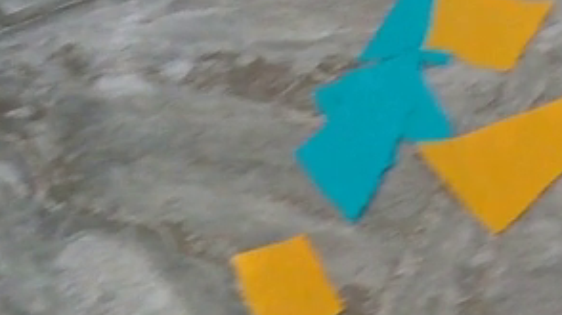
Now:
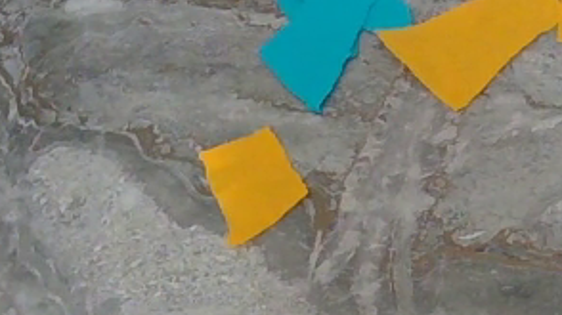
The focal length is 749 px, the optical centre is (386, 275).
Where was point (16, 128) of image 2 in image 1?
[43, 212]
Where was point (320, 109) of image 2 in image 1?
[356, 219]
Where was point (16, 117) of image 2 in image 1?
[43, 199]
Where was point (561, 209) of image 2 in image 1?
out of view
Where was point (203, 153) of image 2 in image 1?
[236, 256]
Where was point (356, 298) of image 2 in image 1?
out of view
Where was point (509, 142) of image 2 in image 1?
[547, 271]
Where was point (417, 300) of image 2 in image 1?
out of view
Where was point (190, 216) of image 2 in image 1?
out of view
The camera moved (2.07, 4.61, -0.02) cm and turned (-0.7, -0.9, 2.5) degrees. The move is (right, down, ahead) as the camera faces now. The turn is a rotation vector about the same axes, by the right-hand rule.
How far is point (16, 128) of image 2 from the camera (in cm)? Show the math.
Same point in image 1: (43, 212)
Lens distortion: small
Without the rotation = (43, 212) rotated by (0.7, 0.9, -2.5) degrees = (54, 218)
Shift in y = 218 - 128 = 90 px
Pixels from centre = 218 - 275 = -57 px
Depth = (focal length * move down - pixels from centre * move ahead) / shift = (749 * 4.61 - (-57) * (-0.02)) / 90 = (3452.89 - 1.14) / 90 = 3451.75 / 90 = 38.4 cm
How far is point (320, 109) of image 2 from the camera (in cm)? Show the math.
Same point in image 1: (356, 219)
Lens distortion: small
Without the rotation = (356, 219) rotated by (0.7, 0.9, -2.5) degrees = (365, 211)
Shift in y = 211 - 109 = 102 px
Pixels from centre = 211 - 275 = -64 px
Depth = (focal length * move down - pixels from centre * move ahead) / shift = (749 * 4.61 - (-64) * (-0.02)) / 102 = (3452.89 - 1.28) / 102 = 3451.61 / 102 = 33.8 cm
